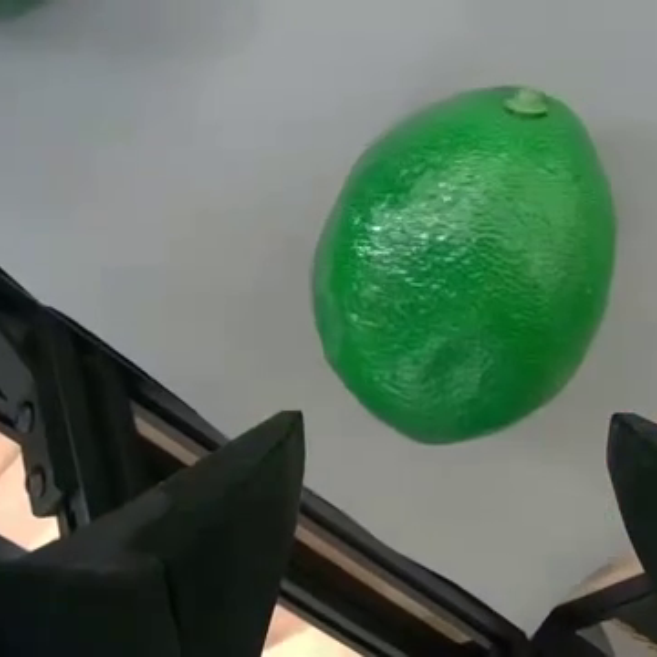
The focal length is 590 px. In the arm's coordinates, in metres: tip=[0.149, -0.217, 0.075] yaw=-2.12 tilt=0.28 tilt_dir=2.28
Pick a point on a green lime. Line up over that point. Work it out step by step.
Green lime: at (464, 263)
Where the gripper would land: (460, 391)
Error right in the image: about -0.001 m
Error up in the image: about 0.026 m
Image right, in the arm's axes = (cos(yaw), sin(yaw)) = (cos(-2.12), sin(-2.12)) = (-0.522, -0.853)
Image up, in the arm's axes = (-sin(yaw), cos(yaw)) = (0.853, -0.522)
Move = error right * image right + error up * image up = -0.001 * (-0.522, -0.853) + 0.026 * (0.853, -0.522) = (0.023, -0.013) m
Goal = tip + move = (0.149, -0.217) + (0.023, -0.013) = (0.172, -0.230) m
Length of the move = sqrt(0.023^2 + (-0.013)^2) = 0.026 m
Lined up before the move (within 0.02 m)? 0.026 >= 0.02, so no
